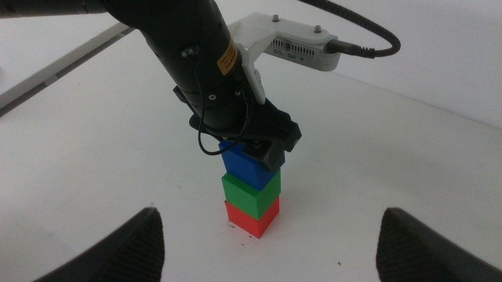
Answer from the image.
the green cube forward distance from tips along the tool axis	24.7 centimeters
fingertip-to-green cube lateral offset	left: 0.5 centimeters
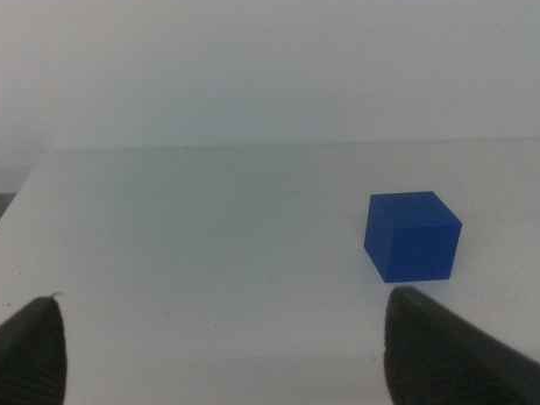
the blue cube forward distance from tips along the tool axis	24.5 centimeters
fingertip-to-blue cube lateral offset	right: 14.4 centimeters
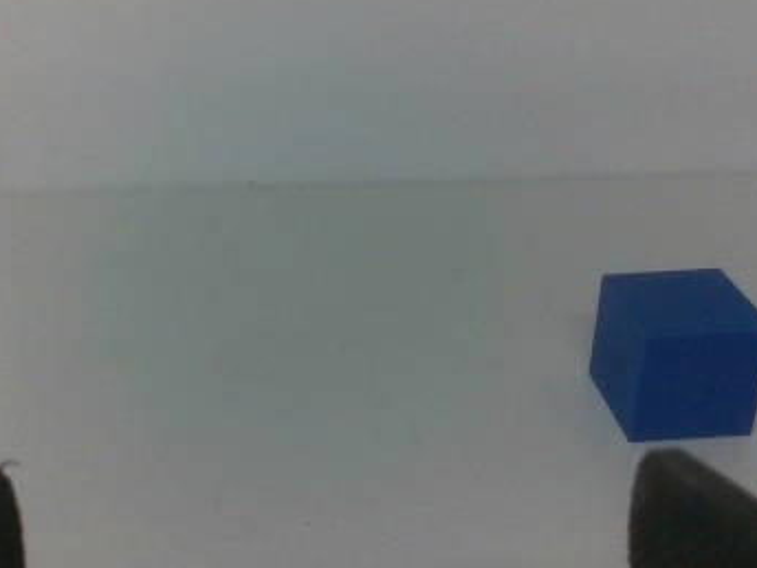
the blue cube forward distance from tips along the tool axis	24.5 centimeters
fingertip-to-blue cube lateral offset	right: 14.4 centimeters
